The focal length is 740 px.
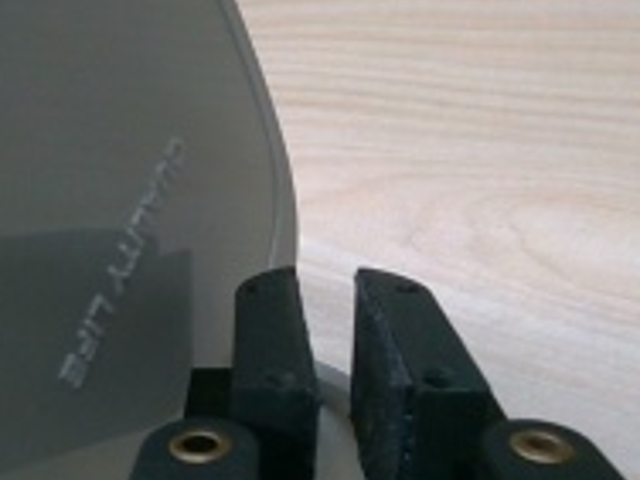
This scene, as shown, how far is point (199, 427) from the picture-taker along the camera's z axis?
0.238 ft

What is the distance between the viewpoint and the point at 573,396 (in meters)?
0.201

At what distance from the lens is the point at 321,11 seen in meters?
0.323

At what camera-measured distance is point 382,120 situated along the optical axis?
0.277 meters

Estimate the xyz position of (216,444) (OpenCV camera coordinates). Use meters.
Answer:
(-0.010, 0.020, 0.071)

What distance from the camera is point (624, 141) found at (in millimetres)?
242

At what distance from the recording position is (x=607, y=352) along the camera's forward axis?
0.205 meters

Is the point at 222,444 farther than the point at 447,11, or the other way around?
the point at 447,11

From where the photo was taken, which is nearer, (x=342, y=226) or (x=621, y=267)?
(x=621, y=267)

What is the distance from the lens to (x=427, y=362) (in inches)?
3.29

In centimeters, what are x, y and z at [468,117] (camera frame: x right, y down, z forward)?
(5.1, -4.3, 26.7)

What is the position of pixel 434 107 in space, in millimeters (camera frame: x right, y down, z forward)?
(40, -48, 274)

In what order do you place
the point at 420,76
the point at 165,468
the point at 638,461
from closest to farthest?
the point at 165,468
the point at 638,461
the point at 420,76

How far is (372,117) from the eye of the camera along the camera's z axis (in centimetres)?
28.0

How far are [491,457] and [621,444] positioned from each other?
13.7cm

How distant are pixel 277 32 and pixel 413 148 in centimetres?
9.7

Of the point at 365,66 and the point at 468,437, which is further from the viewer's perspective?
the point at 365,66

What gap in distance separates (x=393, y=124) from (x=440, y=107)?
0.018 m

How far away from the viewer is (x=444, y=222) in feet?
0.802

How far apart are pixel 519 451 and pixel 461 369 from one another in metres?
0.012

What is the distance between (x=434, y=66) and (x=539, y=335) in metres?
0.118

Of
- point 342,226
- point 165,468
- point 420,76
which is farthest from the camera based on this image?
point 420,76

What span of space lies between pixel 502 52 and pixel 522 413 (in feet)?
0.454
